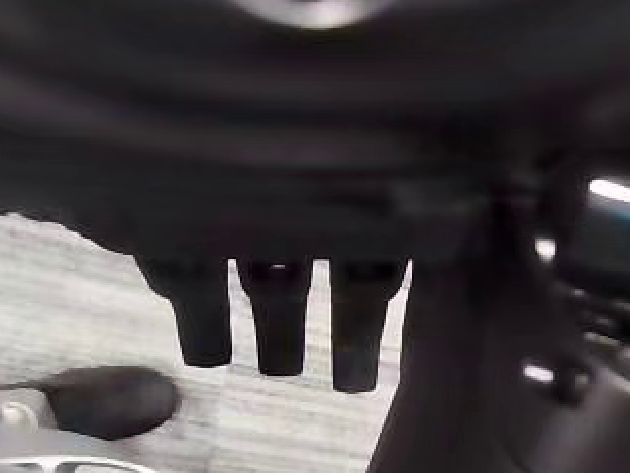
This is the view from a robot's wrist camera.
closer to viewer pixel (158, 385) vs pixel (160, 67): Pixel (160, 67)
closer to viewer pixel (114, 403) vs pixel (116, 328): Pixel (114, 403)
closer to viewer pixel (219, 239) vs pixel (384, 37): Pixel (384, 37)
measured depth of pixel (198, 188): 5.8 cm
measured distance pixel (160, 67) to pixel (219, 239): 2.2 cm
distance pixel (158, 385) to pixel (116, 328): 8.9 cm
